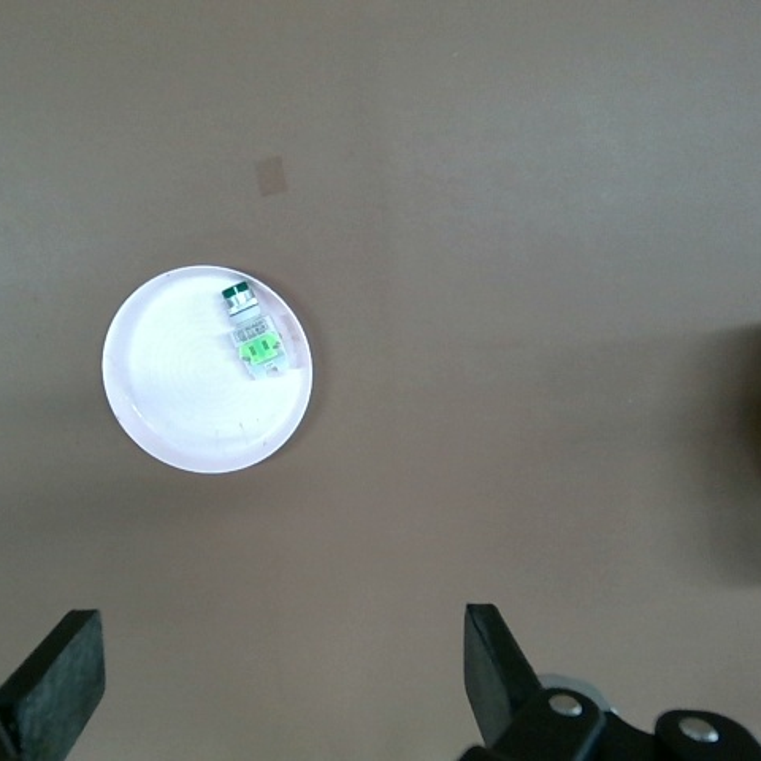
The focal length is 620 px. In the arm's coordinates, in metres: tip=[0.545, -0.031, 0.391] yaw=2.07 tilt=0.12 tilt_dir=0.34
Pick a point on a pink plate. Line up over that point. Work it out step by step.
Pink plate: pixel (172, 381)
Where the gripper would land: (323, 367)
Gap right in the picture ≈ -0.138 m
Gap up in the picture ≈ -0.010 m
Picture right, in the arm's axes = (cos(yaw), sin(yaw)) = (cos(2.07), sin(2.07)) = (-0.479, 0.878)
Picture up, in the arm's axes = (-sin(yaw), cos(yaw)) = (-0.878, -0.479)
Move = gap right * picture right + gap up * picture up = -0.138 * (-0.479, 0.878) + (-0.010) * (-0.878, -0.479) = (0.075, -0.116) m
Goal = tip + move = (0.545, -0.031) + (0.075, -0.116) = (0.620, -0.147) m
Distance to move = sqrt(0.075^2 + (-0.116)^2) = 0.138 m
Lined up before the move (within 0.02 m)? 0.138 >= 0.02, so no
